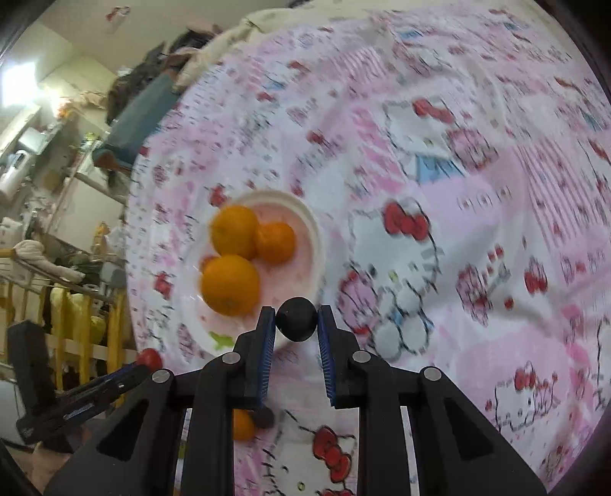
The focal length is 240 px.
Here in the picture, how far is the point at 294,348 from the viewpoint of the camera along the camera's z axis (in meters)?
0.208

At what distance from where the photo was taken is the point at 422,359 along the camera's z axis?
0.151m

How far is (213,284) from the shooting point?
0.717 feet

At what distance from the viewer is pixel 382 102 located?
0.250 meters

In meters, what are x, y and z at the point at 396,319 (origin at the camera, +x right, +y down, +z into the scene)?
(0.078, 0.051, 0.167)

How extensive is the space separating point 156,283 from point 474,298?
0.388 meters

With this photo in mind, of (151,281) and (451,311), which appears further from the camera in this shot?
(151,281)

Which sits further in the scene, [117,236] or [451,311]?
[117,236]

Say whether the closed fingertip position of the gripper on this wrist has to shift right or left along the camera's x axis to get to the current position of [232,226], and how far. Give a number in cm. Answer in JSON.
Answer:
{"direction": "left", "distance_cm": 6.8}

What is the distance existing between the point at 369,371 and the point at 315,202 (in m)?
0.211

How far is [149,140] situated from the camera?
0.415m

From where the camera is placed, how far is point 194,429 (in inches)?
1.71

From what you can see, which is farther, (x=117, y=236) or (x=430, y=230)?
(x=117, y=236)

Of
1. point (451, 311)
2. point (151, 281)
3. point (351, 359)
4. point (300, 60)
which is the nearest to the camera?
point (351, 359)

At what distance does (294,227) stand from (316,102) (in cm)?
22.9

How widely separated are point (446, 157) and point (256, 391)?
0.810 ft

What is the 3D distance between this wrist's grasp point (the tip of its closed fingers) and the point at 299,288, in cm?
10.1

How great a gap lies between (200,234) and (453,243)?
0.968 feet

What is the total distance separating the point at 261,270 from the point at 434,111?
0.915 ft

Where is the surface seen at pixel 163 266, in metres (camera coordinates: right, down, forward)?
(-0.205, 0.020, 0.324)

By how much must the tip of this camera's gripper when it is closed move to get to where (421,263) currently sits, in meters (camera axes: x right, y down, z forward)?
(0.097, -0.030, 0.038)

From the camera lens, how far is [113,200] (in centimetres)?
202.4

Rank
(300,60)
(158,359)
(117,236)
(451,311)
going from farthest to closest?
(117,236) → (300,60) → (158,359) → (451,311)

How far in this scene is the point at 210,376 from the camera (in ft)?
0.214

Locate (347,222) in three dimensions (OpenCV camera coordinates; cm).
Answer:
(4.8, -3.0, 21.8)

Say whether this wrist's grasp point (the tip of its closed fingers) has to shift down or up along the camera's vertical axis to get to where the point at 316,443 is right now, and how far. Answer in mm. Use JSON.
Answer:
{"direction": "down", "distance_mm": 131}

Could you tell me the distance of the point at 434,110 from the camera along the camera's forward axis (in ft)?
0.664
